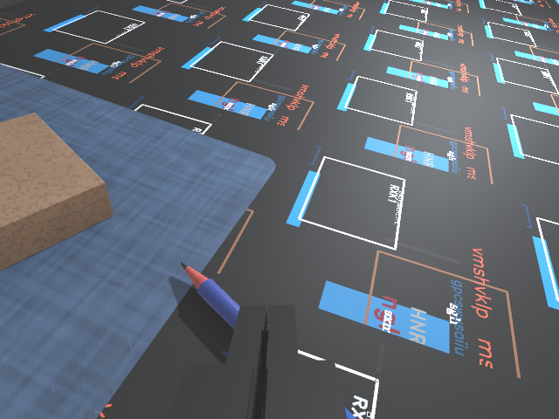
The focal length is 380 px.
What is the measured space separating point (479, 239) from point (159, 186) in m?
0.216

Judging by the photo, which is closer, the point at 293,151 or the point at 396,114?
the point at 293,151

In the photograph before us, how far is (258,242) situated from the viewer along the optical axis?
23.2cm

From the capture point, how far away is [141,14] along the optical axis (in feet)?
1.541

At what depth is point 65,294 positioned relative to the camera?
19.2 cm

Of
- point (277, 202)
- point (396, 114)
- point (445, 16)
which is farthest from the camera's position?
point (445, 16)

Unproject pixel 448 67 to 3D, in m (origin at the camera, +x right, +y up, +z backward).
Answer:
(0.204, 0.171, -0.463)

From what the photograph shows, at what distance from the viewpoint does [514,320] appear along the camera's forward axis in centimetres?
21.3

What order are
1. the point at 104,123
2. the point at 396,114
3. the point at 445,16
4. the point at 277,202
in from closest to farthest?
1. the point at 277,202
2. the point at 104,123
3. the point at 396,114
4. the point at 445,16

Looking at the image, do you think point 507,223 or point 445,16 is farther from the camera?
point 445,16

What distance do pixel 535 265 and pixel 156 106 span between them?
0.307 meters

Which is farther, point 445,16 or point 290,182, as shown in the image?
point 445,16

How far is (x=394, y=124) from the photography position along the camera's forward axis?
35.1 cm

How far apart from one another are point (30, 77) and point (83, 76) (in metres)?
0.042

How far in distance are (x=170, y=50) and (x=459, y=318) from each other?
37.1 centimetres

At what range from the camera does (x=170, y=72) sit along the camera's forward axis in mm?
373

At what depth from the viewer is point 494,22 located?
622 mm

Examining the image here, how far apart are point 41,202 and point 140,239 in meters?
0.053

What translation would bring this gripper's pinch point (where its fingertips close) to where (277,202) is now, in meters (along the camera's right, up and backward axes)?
(0.003, 0.056, -0.093)

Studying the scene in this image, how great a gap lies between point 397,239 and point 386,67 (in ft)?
0.888

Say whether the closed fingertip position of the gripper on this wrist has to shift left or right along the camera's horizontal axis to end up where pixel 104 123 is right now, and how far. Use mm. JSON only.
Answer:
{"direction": "left", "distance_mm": 132}

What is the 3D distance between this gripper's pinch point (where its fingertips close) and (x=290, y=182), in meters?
0.130

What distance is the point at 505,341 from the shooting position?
0.203 metres

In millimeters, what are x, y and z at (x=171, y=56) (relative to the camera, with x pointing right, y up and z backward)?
(-112, 159, -397)

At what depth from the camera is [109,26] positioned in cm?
43.2

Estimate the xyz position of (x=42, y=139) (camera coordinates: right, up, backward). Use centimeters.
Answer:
(-14.4, 4.3, -23.3)
